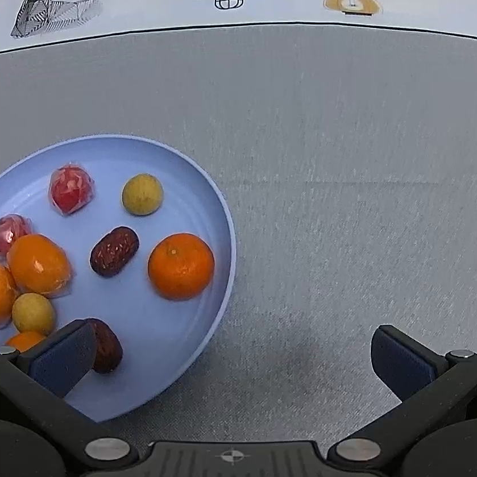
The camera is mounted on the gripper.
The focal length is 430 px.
If someone looked at this image through the back of the sheet, on which side of the small orange fruit at (182, 262) would they see the yellow ball fruit at (33, 313), right or left?
(A) left
(B) right
B
To slide the yellow ball fruit at (33, 313) toward the centre of the photo, which side of it should I push, right or left?
(A) left
(B) right
A
